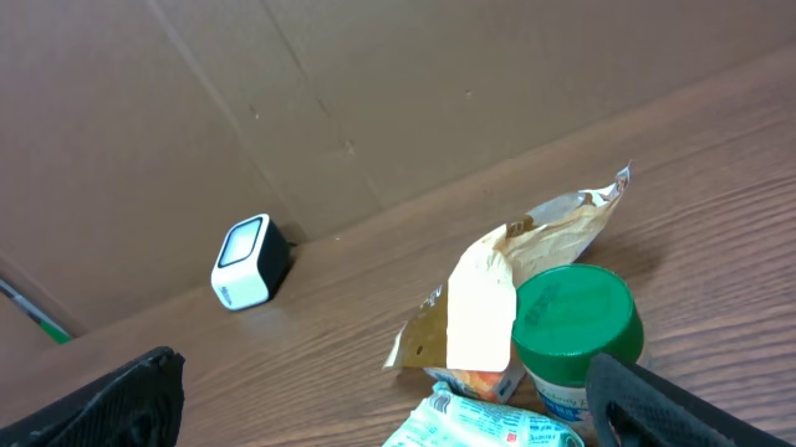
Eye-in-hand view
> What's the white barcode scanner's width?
About 0.104 m, judging by the image.
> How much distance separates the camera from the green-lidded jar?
0.200 m from the camera.
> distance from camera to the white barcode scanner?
Maybe 0.564 m.
